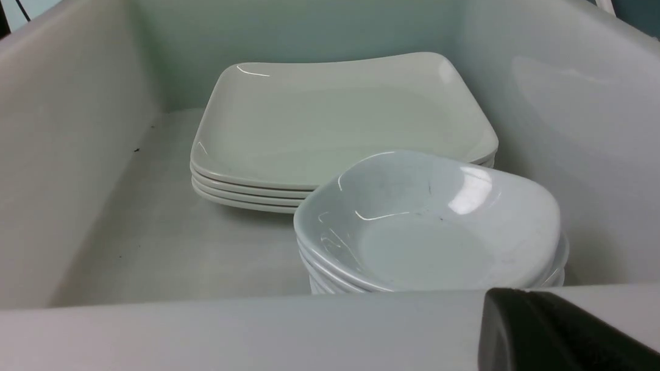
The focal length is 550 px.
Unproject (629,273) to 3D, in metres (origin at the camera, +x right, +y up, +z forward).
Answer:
(0.157, -0.046, 0.294)

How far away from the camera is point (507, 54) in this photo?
1.532ft

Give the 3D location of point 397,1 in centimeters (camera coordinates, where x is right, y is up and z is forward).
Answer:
(6.8, 18.5, 55.5)

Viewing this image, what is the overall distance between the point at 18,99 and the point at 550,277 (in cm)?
31.5

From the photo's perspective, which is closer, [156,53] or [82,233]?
[82,233]

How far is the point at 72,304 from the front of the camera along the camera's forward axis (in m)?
0.338

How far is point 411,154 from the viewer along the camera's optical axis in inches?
13.19

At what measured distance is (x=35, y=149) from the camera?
34.6 cm

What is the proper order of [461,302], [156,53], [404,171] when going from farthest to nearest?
[156,53]
[404,171]
[461,302]

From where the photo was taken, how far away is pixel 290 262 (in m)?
0.369

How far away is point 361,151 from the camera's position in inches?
17.48

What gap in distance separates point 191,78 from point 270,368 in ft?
1.683

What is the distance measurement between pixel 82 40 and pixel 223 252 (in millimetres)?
207

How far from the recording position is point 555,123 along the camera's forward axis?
38.0 cm

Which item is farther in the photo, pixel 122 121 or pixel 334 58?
pixel 334 58

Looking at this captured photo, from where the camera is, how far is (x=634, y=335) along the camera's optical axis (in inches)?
4.95

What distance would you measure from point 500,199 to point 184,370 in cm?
22.1

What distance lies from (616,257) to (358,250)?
14.3cm

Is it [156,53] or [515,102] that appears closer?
[515,102]

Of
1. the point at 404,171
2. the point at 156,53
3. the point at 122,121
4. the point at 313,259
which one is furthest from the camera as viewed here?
the point at 156,53

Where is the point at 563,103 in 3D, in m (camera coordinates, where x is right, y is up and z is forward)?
(0.154, 0.054, 0.369)

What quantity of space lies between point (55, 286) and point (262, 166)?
0.166 m

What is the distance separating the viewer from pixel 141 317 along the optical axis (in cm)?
13.6
